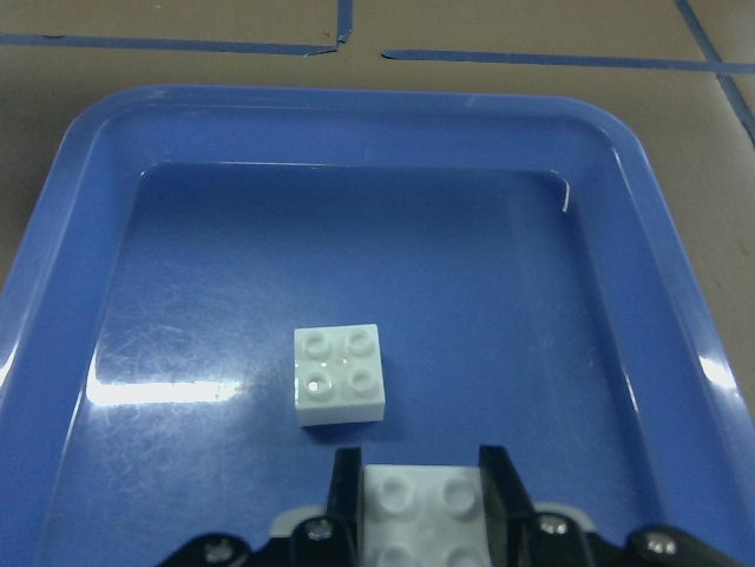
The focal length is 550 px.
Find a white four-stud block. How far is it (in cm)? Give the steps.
Position in the image: (336, 359)
Edges: (335, 327), (341, 422)
Size in the image = √((341 - 335)² + (422 - 327)²) = 95 px
Physical size ≈ 3.5 cm
Depth = focal length × physical size / size in the image = 550 × 3.5 / 95 = 20.3 cm
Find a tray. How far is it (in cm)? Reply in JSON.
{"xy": [210, 221], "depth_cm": 25.8}
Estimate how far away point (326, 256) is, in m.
0.25
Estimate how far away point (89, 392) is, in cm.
21.0
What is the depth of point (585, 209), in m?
0.27
